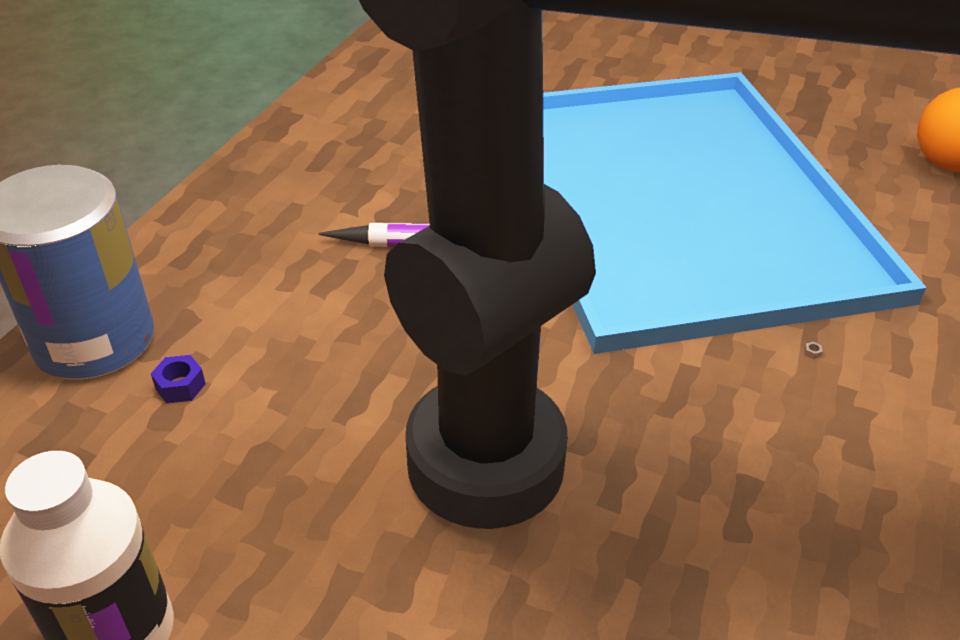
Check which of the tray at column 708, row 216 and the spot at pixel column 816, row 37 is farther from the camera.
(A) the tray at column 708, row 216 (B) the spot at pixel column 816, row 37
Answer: (A) the tray at column 708, row 216
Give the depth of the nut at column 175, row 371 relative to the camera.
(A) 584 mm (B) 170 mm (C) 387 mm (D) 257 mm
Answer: (A) 584 mm
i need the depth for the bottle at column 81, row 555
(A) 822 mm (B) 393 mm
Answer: (B) 393 mm
